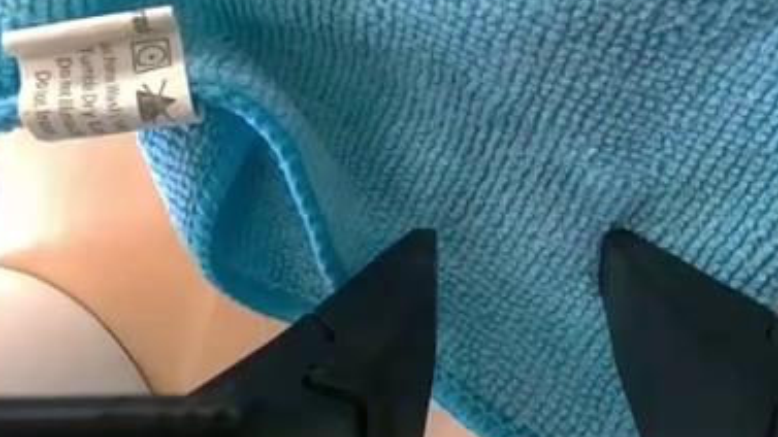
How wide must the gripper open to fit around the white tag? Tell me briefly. Maybe 24 mm.
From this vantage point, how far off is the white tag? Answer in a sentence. The camera is 99 mm from the white tag.
